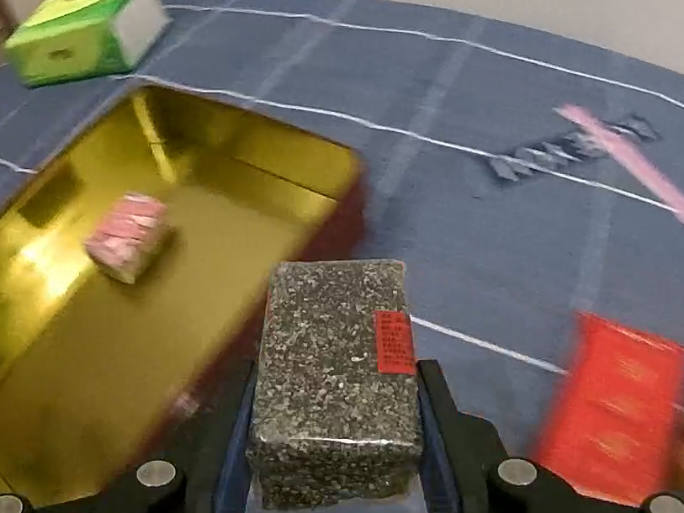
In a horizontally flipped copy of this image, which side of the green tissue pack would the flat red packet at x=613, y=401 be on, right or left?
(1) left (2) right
(1) left
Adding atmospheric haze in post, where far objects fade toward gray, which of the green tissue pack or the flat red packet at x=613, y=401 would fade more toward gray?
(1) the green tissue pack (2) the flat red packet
(1) the green tissue pack
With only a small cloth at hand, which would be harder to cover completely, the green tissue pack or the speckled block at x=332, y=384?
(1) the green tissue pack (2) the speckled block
(1) the green tissue pack
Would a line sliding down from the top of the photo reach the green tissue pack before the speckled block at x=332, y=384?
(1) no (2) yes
(2) yes
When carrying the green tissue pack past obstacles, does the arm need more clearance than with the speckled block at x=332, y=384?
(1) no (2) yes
(2) yes
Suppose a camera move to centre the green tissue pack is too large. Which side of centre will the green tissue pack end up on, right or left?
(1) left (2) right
(2) right
